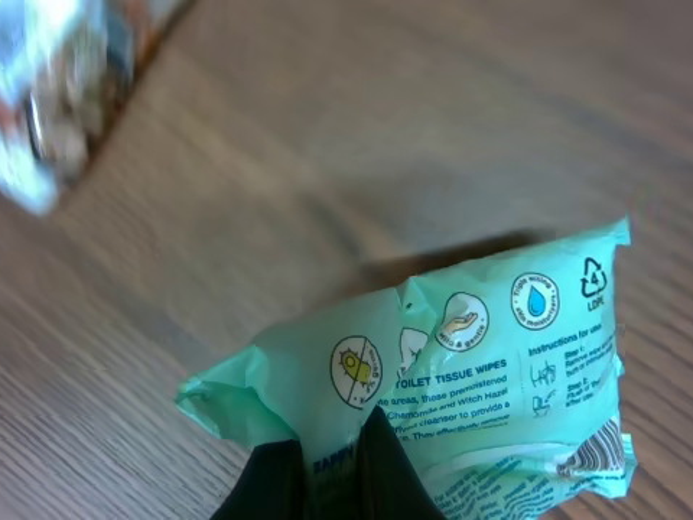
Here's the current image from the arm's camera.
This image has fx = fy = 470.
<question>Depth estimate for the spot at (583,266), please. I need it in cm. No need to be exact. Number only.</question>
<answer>12</answer>
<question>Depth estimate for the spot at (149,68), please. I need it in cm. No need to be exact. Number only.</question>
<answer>17</answer>
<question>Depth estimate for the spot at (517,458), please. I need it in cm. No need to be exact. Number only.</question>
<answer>12</answer>
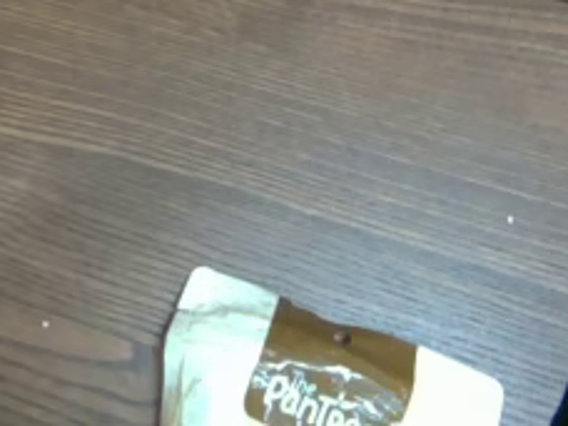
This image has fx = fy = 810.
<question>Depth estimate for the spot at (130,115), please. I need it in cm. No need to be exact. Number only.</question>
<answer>42</answer>
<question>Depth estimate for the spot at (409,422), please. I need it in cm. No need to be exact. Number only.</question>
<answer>39</answer>
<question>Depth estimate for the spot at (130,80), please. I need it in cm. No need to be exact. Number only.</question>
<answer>43</answer>
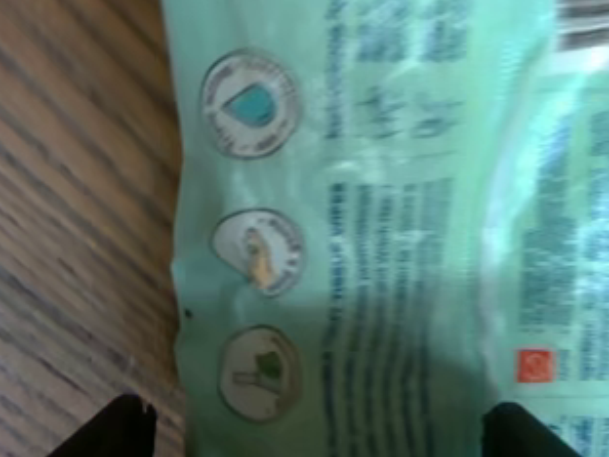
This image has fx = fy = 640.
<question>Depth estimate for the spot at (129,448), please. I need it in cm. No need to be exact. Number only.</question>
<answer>9</answer>
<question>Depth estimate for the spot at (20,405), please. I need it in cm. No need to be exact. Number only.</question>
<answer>11</answer>
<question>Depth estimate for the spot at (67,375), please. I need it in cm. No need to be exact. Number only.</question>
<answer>11</answer>
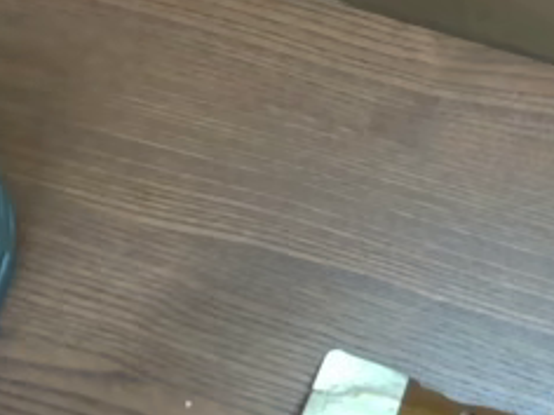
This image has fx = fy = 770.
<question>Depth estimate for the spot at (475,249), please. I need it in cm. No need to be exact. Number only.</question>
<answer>42</answer>
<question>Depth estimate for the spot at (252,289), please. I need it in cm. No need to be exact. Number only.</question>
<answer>41</answer>
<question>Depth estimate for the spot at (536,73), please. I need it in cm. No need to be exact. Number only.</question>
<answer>46</answer>
